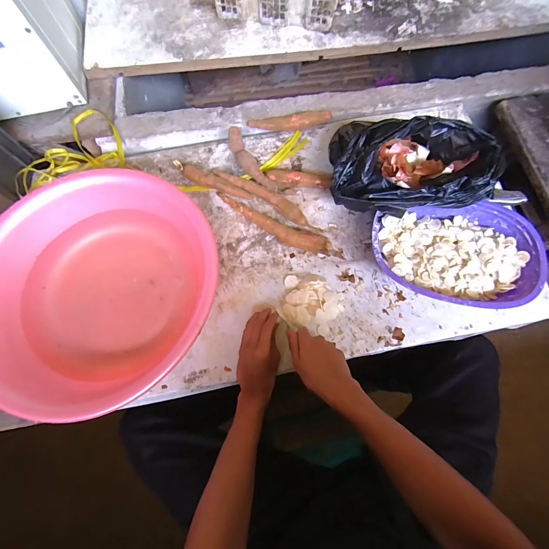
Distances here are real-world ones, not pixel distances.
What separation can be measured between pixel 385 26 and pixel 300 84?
82.6 centimetres

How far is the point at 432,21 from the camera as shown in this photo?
0.766 m

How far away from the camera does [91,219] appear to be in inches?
22.56

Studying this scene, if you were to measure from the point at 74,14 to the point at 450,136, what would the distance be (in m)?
0.957

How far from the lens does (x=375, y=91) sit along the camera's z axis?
72.6 cm

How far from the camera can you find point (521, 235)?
0.545 metres

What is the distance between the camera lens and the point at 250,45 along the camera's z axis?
2.382 ft

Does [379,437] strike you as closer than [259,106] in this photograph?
Yes

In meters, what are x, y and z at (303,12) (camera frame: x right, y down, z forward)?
(0.072, -0.658, 0.718)

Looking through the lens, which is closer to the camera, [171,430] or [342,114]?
[171,430]

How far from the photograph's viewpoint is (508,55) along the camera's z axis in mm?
881

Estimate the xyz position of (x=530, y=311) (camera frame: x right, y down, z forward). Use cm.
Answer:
(50.0, 7.2, 55.9)

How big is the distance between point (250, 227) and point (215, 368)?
0.297m

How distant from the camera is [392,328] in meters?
0.547

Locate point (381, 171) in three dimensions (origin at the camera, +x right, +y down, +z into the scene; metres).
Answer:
(0.215, -0.207, 0.576)

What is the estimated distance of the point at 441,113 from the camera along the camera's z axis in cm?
70.8

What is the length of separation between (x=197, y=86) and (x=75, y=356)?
1386 mm

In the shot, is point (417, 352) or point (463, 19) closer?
point (417, 352)

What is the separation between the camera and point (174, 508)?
0.526 m

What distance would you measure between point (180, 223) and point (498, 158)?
586 mm

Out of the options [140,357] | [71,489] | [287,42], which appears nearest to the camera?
[140,357]

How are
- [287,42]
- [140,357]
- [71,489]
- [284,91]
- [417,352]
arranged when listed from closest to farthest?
[140,357], [417,352], [287,42], [71,489], [284,91]

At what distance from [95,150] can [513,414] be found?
67.30 inches
